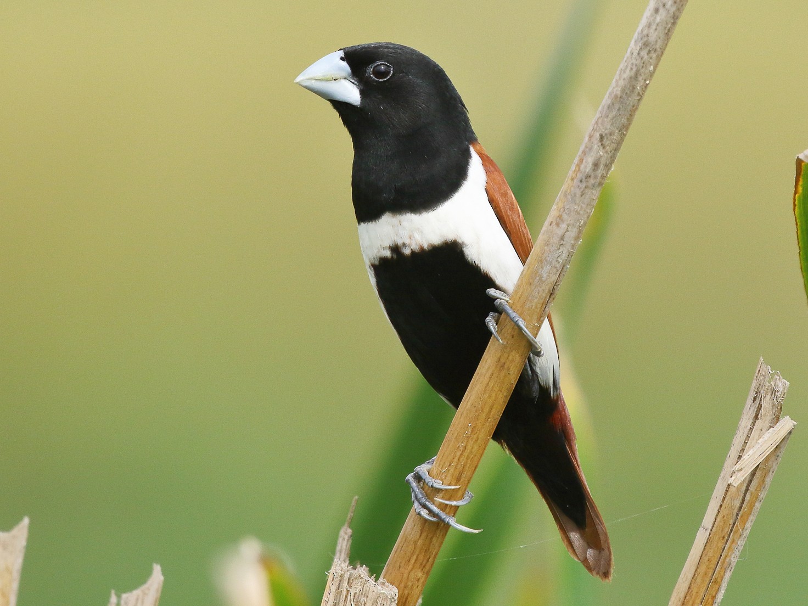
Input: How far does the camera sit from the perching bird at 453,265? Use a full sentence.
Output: The perching bird at 453,265 sits 19.9 centimetres from the camera.
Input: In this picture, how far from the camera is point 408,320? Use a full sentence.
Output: The camera depth at point 408,320 is 21.2 centimetres.
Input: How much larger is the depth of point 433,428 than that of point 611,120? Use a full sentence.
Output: Depth-wise, point 433,428 exceeds point 611,120 by 3.7 centimetres.
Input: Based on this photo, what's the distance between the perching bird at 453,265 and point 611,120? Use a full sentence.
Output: The distance of the perching bird at 453,265 from point 611,120 is about 4.7 centimetres.
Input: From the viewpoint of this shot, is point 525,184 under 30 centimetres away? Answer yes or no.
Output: Yes
